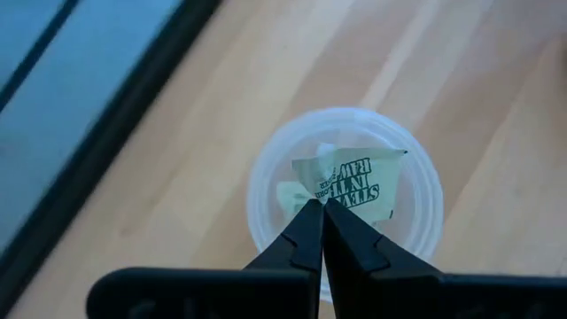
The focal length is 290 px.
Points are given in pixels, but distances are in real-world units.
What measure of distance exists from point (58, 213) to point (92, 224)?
2.4cm

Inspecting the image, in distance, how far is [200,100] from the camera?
0.23m

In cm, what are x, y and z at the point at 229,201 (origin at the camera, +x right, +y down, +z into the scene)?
(-4.3, 3.0, 21.6)

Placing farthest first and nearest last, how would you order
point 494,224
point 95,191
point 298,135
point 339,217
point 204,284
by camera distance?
point 95,191
point 494,224
point 298,135
point 339,217
point 204,284

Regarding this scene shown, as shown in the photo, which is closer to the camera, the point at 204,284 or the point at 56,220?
the point at 204,284

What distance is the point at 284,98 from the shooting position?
225 mm

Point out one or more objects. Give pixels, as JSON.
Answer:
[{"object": "clear plastic cup", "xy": [267, 173]}, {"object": "Stevia packet", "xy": [354, 182]}]

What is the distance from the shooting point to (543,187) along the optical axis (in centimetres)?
19.7

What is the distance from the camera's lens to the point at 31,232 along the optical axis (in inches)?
8.42

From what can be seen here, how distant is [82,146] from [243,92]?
0.13 metres

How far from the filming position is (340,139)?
0.578 ft

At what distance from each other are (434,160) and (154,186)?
21.2 centimetres

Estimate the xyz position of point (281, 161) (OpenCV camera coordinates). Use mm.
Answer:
(-3, 0, 168)

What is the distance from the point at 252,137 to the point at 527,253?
207 mm

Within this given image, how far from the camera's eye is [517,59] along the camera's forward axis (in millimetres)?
212

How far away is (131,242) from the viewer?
0.715ft

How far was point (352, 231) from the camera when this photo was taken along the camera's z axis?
77 millimetres
